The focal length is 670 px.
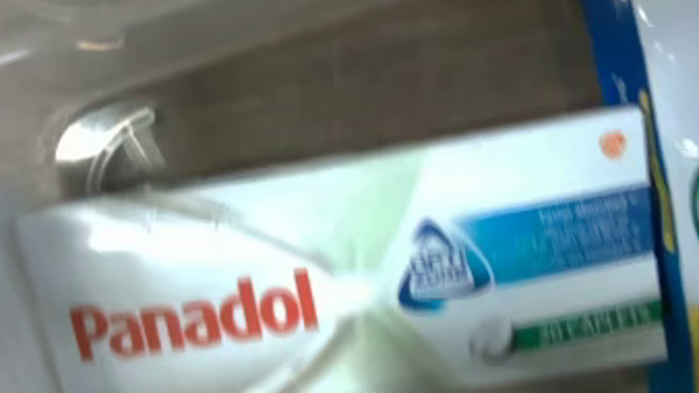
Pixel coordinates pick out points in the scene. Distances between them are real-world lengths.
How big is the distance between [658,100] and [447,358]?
0.061 metres

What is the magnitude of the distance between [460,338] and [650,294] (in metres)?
0.037

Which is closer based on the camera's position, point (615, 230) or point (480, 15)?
point (615, 230)

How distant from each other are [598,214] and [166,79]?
96mm

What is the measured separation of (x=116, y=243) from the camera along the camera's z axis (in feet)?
0.422

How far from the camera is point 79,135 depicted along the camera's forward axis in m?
0.155

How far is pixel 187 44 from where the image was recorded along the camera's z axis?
5.91 inches

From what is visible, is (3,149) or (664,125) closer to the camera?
(664,125)

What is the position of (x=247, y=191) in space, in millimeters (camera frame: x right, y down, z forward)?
(-18, -1, 125)

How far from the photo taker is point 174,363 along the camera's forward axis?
131 mm

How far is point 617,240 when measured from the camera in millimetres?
122

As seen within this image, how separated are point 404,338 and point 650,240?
0.050 m

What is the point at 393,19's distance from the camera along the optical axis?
0.484ft

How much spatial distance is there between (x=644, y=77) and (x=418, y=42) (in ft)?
0.169

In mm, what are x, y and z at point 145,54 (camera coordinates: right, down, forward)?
(-44, -31, 151)

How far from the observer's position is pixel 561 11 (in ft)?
0.479

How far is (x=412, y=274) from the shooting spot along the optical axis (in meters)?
0.125

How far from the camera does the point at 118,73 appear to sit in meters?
0.152

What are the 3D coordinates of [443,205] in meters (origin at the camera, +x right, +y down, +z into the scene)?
(0.017, 0.002, 0.123)

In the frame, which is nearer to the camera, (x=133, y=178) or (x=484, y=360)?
(x=484, y=360)
